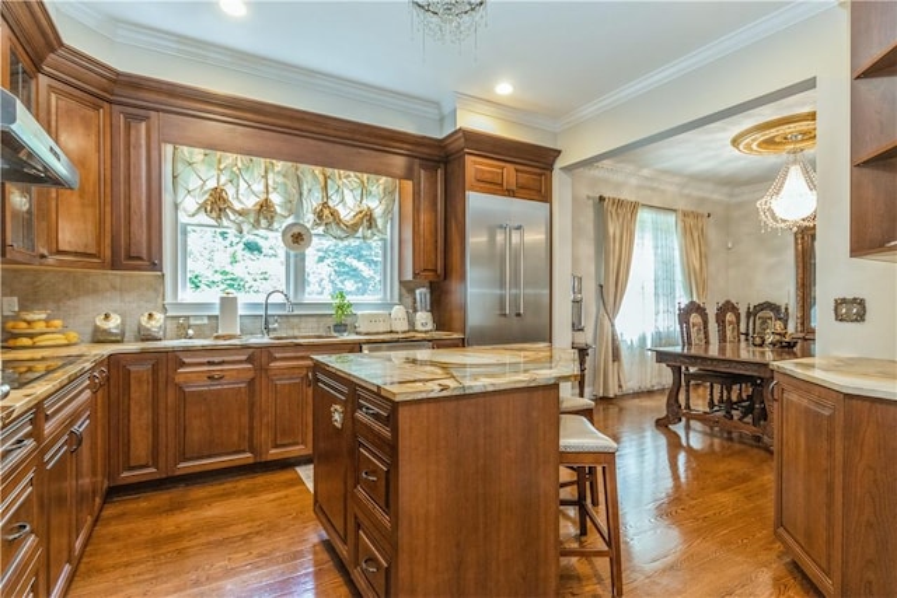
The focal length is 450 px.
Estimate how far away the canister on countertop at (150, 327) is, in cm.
312.7
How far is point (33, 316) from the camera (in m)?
2.602
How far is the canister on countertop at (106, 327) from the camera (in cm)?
300.6
